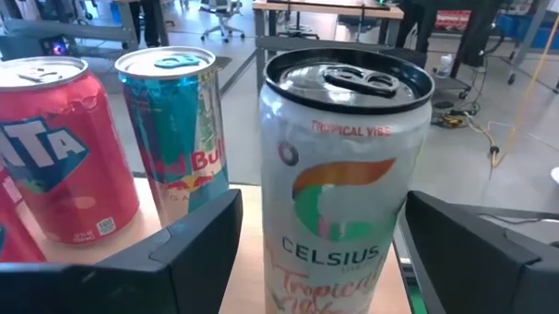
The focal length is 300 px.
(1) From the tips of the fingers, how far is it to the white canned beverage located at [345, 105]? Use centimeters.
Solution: 4.5cm
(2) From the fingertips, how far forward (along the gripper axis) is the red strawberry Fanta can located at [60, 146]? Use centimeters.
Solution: 6.6cm
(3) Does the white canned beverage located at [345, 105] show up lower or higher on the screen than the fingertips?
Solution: higher
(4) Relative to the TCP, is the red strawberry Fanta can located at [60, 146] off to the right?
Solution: no
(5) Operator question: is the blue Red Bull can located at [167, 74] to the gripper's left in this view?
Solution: yes
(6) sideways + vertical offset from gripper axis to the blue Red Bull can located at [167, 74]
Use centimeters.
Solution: left by 7.6cm, then up by 4.0cm
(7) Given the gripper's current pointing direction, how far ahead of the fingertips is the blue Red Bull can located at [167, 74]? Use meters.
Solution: 0.058m
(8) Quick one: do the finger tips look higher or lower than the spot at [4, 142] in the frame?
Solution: lower
